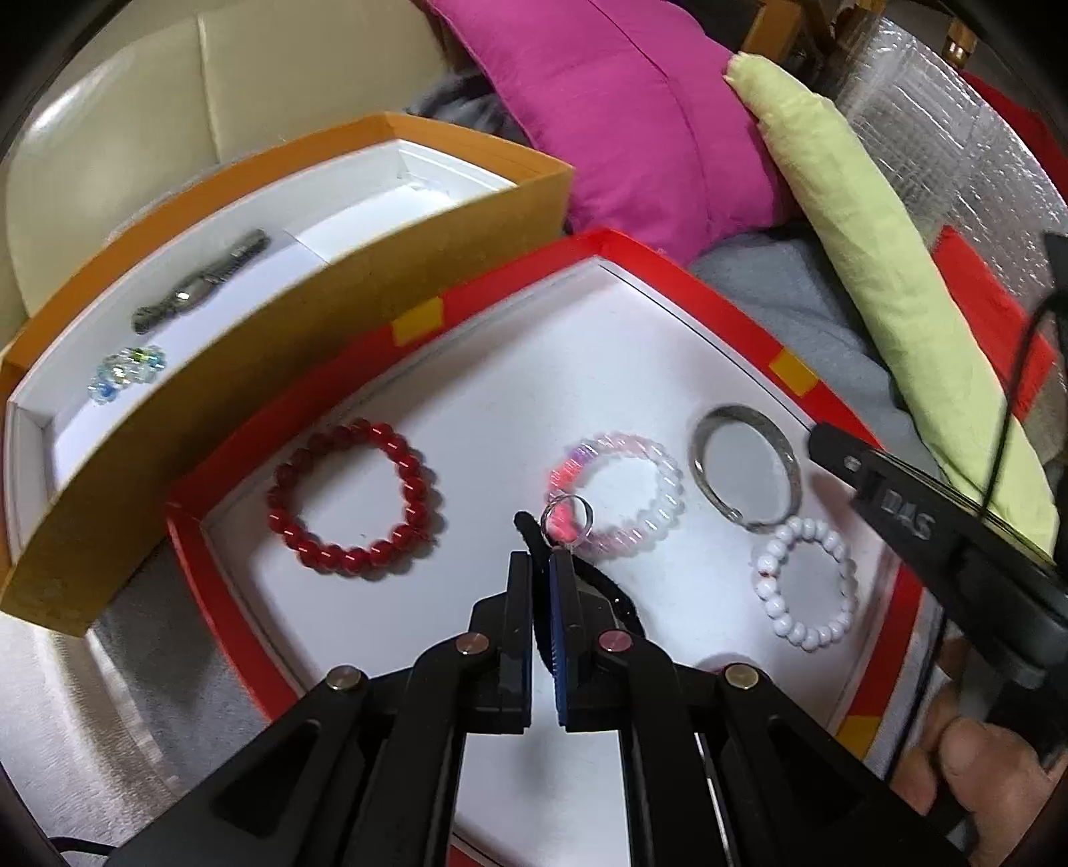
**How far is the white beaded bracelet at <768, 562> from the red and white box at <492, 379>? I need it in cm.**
14.3 centimeters

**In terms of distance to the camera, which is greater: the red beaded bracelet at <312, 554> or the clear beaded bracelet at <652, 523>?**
The clear beaded bracelet

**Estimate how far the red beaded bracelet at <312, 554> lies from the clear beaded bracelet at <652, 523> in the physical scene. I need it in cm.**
12.7 centimeters

